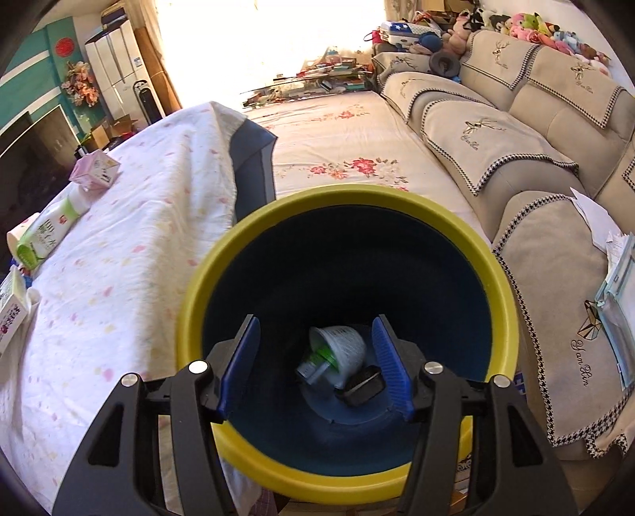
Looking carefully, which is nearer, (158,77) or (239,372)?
(239,372)

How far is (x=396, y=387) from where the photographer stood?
0.249 feet

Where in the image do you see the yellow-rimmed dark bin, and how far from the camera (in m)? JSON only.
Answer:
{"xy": [345, 198], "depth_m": 0.208}

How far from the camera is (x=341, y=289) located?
252 mm

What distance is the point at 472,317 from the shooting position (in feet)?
0.51

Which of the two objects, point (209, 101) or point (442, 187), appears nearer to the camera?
point (209, 101)

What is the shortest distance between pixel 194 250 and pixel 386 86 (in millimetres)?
1822

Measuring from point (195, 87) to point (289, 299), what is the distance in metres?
2.88

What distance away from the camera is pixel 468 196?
0.77 metres

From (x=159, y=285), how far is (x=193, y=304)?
1.23 inches

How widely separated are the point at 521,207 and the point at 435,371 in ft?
2.23

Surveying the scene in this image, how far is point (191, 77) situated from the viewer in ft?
6.06

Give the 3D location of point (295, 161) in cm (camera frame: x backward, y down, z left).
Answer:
(-116.1, -49.7, 9.6)

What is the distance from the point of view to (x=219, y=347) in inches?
3.53

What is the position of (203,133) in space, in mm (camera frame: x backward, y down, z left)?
(-263, -164, 145)

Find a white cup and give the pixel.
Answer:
[338,349]

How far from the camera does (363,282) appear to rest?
24.4 cm

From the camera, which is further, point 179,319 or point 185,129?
point 185,129

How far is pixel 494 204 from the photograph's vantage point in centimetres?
59.9
